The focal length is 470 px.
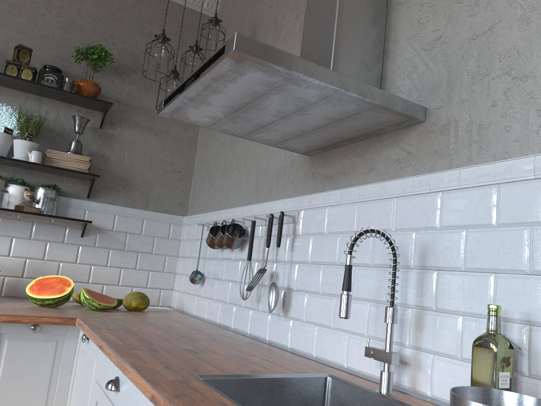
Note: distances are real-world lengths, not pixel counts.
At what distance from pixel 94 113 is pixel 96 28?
606 millimetres

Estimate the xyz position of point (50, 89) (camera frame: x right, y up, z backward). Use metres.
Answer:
(-1.49, 0.70, -2.91)

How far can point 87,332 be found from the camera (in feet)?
6.43

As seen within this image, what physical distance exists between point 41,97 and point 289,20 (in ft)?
5.63

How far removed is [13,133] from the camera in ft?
9.70

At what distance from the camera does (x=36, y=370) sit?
7.16ft

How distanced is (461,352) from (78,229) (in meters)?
2.60

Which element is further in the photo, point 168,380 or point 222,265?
point 222,265

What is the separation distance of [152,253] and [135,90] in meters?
1.18

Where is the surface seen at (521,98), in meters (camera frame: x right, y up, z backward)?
(0.63, 0.29, -1.29)

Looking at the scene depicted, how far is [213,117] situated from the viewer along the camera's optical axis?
177 cm

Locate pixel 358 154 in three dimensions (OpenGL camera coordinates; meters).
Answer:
(0.27, 0.19, -1.86)

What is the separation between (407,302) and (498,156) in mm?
510

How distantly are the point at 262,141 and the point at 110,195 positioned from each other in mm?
1665

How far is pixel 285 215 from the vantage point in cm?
208

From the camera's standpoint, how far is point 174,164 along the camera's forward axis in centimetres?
349

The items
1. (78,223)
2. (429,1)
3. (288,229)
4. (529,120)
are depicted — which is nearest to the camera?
(529,120)

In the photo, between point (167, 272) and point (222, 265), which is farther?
point (167, 272)

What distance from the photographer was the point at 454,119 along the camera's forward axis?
4.84ft

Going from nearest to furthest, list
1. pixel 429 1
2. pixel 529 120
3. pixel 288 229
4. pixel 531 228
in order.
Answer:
pixel 531 228 < pixel 529 120 < pixel 429 1 < pixel 288 229

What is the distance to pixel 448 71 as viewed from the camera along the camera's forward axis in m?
1.53

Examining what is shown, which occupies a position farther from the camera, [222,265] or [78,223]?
[78,223]

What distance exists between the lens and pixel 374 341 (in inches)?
61.1
